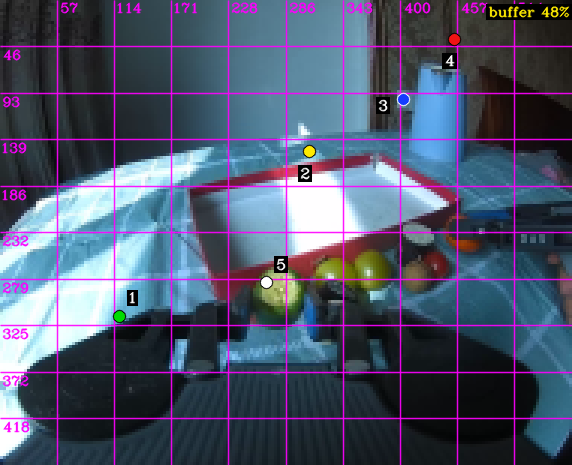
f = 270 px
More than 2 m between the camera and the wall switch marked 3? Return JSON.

{"result": false}

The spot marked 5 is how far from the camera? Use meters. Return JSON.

{"result_m": 0.135}

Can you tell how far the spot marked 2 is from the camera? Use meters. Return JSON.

{"result_m": 0.557}

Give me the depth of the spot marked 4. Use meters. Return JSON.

{"result_m": 0.817}

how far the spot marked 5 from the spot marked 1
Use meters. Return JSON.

{"result_m": 0.153}

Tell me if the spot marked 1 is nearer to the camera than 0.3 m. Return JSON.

{"result": true}

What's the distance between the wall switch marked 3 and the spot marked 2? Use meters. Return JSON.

{"result_m": 0.743}

